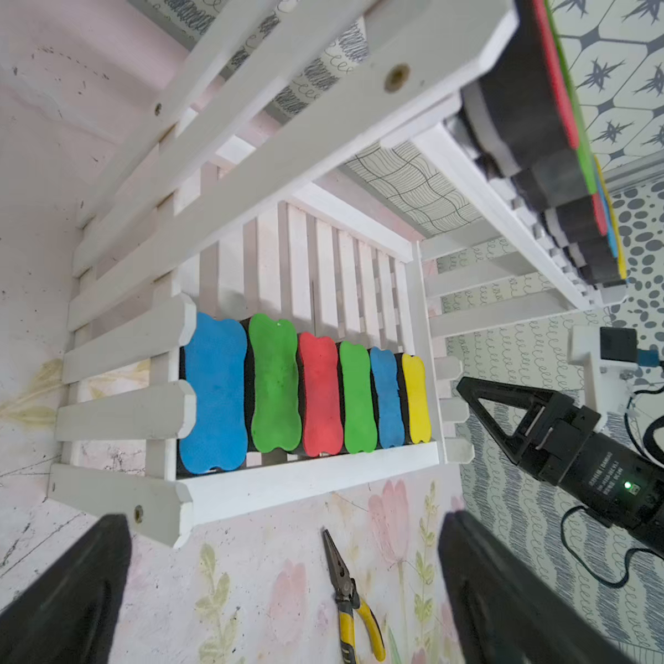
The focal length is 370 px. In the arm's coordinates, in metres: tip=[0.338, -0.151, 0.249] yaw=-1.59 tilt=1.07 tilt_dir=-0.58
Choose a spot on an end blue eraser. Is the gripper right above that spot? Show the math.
End blue eraser: at (216, 397)
Going straight down, the gripper lands at: (179, 518)
Gap right in the picture ~ 0.026 m
Gap up in the picture ~ 0.047 m
Picture right, in the arm's axes = (cos(yaw), sin(yaw)) = (cos(-1.59), sin(-1.59)) = (-0.019, -1.000)
Picture up, in the arm's axes = (-sin(yaw), cos(yaw)) = (1.000, -0.019)
Move = gap right * picture right + gap up * picture up = 0.026 * (-0.019, -1.000) + 0.047 * (1.000, -0.019) = (0.047, -0.027) m
New position = tip + move = (0.338, -0.151) + (0.047, -0.027) = (0.385, -0.178) m
Distance to move = sqrt(0.047**2 + (-0.027)**2) = 0.054 m
Lined up (within 0.02 m)? 0.054 >= 0.02, so no
